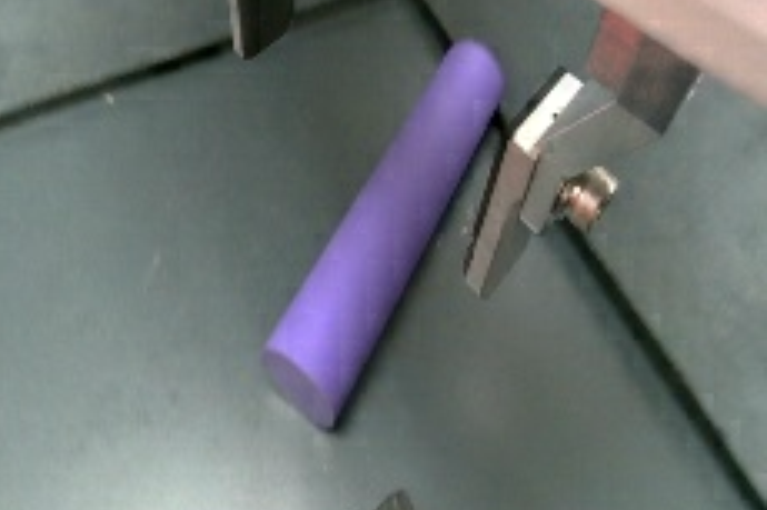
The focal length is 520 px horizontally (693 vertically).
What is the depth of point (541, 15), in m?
0.253
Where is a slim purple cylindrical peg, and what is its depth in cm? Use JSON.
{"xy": [318, 351], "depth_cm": 17.7}
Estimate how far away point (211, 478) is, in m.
0.189
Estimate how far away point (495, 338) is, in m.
0.216
